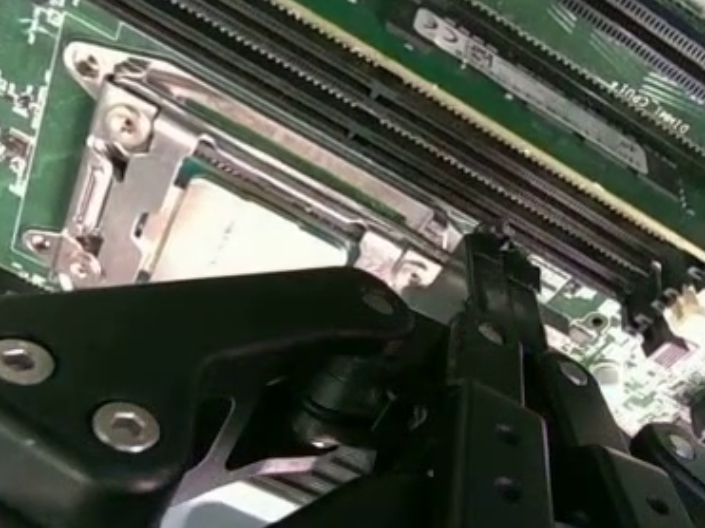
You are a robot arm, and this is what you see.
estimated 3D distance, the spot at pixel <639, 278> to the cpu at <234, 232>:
9cm.
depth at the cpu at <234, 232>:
17cm.
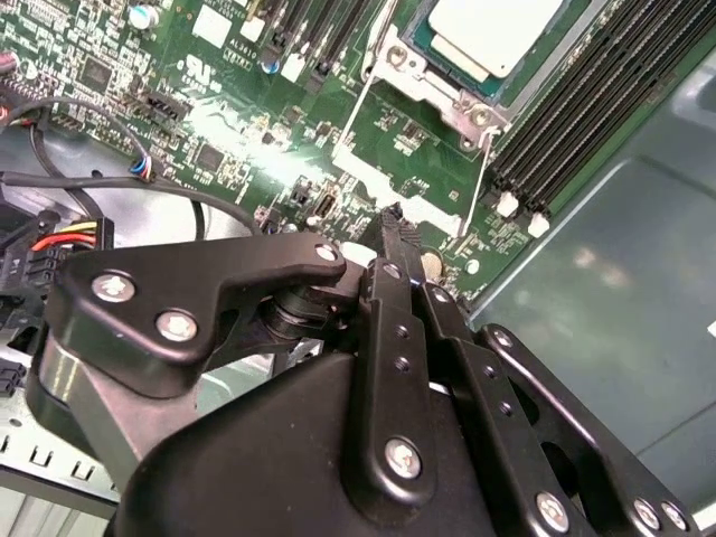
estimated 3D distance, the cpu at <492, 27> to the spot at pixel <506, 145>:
5cm.
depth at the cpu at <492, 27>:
18cm.
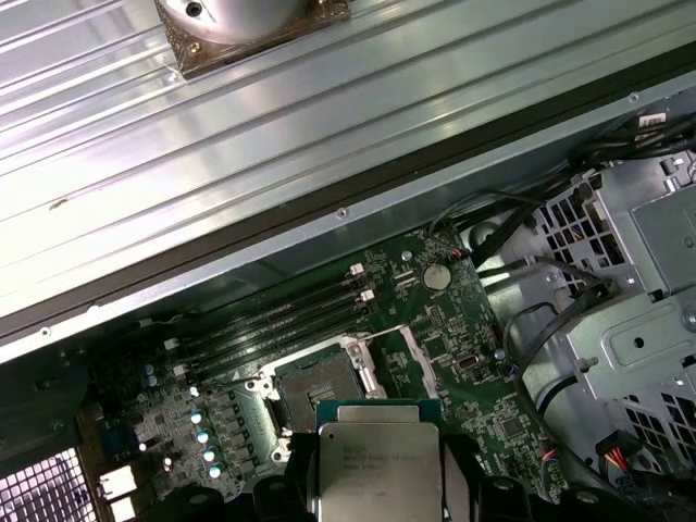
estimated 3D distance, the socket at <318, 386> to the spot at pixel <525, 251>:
20cm.
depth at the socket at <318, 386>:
32cm.
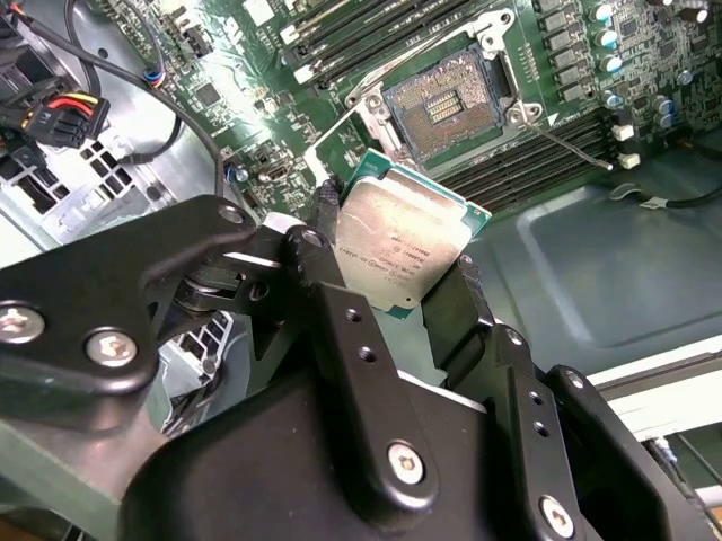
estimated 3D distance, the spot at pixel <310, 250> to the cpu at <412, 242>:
5cm.
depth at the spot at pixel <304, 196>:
30cm.
